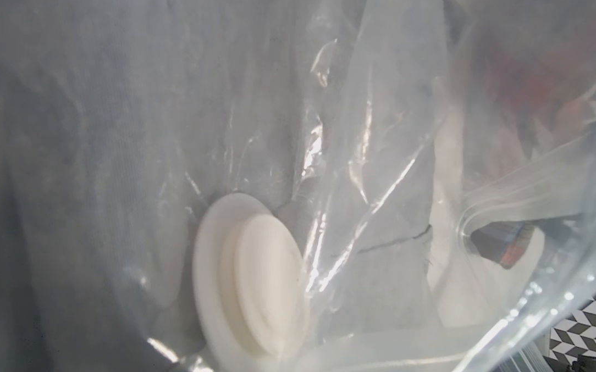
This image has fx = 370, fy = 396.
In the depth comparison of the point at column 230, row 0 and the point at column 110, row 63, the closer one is the point at column 110, row 63.
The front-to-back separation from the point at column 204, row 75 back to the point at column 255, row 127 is 2.3 centimetres.
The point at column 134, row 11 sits 7.8 centimetres from the camera.
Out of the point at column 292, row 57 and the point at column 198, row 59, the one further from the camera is the point at column 292, row 57.
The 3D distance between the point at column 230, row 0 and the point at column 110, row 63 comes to 4.7 centimetres.
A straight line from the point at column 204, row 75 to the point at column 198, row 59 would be 0.4 centimetres long.
